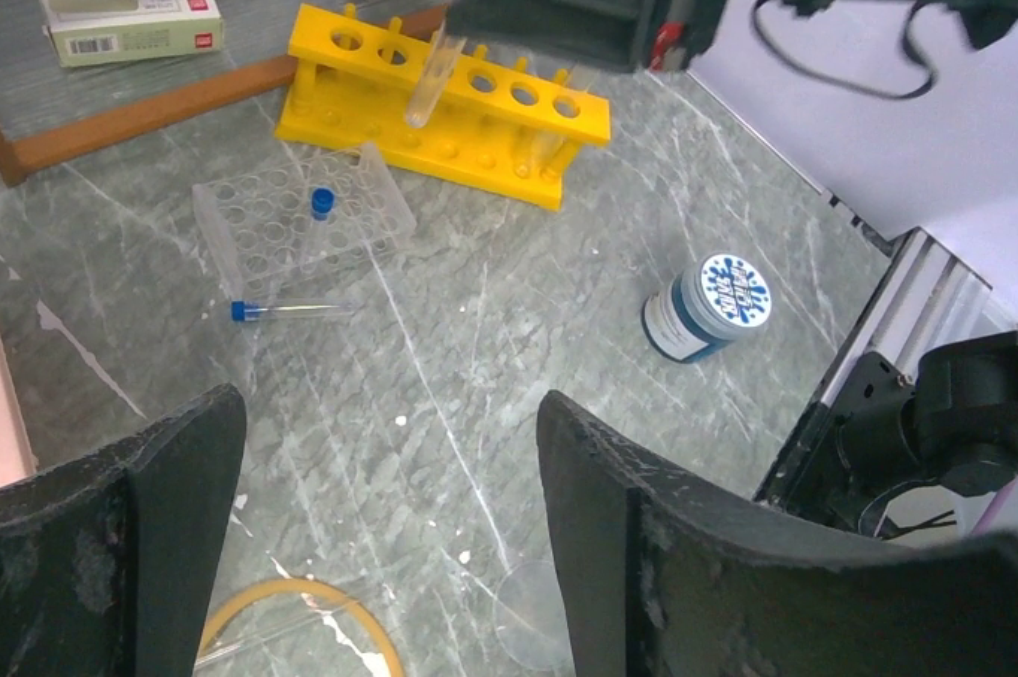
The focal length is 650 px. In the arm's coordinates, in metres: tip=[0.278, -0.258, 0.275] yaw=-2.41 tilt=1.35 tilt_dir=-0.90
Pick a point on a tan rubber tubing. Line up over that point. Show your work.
Tan rubber tubing: at (284, 586)
Going straight down, the gripper lands at: (288, 542)
Offset right in the image: about -0.001 m
Offset up in the image: about -0.025 m
Image right, in the arm's axes = (cos(yaw), sin(yaw)) = (cos(-2.41), sin(-2.41)) = (-0.744, -0.668)
Image up, in the arm's axes = (-sin(yaw), cos(yaw)) = (0.668, -0.744)
Move = offset right * image right + offset up * image up = -0.001 * (-0.744, -0.668) + (-0.025) * (0.668, -0.744) = (-0.016, 0.019) m
New position = tip + move = (0.278, -0.258) + (-0.016, 0.019) = (0.262, -0.239) m
Length of the move = sqrt((-0.016)^2 + 0.019^2) = 0.025 m
Lined up before moving (within 0.02 m)? 0.025 >= 0.02, so no
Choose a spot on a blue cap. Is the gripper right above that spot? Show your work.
Blue cap: at (323, 196)
Going straight down, the gripper lands at: (288, 542)
Offset right in the image: about -0.006 m, after correcting for the viewing angle (in raw pixels, the point is right of the landing spot)
Offset up in the image: about 0.182 m
Image right, in the arm's axes = (cos(yaw), sin(yaw)) = (cos(-2.41), sin(-2.41)) = (-0.744, -0.668)
Image up, in the arm's axes = (-sin(yaw), cos(yaw)) = (0.668, -0.744)
Move = offset right * image right + offset up * image up = -0.006 * (-0.744, -0.668) + 0.182 * (0.668, -0.744) = (0.126, -0.131) m
New position = tip + move = (0.278, -0.258) + (0.126, -0.131) = (0.404, -0.389) m
Length of the move = sqrt(0.126^2 + (-0.131)^2) = 0.182 m
Lined up (within 0.02 m)? 0.182 >= 0.02, so no
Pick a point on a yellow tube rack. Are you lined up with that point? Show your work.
Yellow tube rack: at (354, 111)
Going straight down, the gripper lands at: (288, 542)
Offset right in the image: about 0.018 m
Offset up in the image: about 0.318 m
Image right, in the arm's axes = (cos(yaw), sin(yaw)) = (cos(-2.41), sin(-2.41)) = (-0.744, -0.668)
Image up, in the arm's axes = (-sin(yaw), cos(yaw)) = (0.668, -0.744)
Move = offset right * image right + offset up * image up = 0.018 * (-0.744, -0.668) + 0.318 * (0.668, -0.744) = (0.199, -0.249) m
New position = tip + move = (0.278, -0.258) + (0.199, -0.249) = (0.477, -0.507) m
Length of the move = sqrt(0.199^2 + (-0.249)^2) = 0.319 m
Lined up (within 0.02 m)? 0.319 >= 0.02, so no
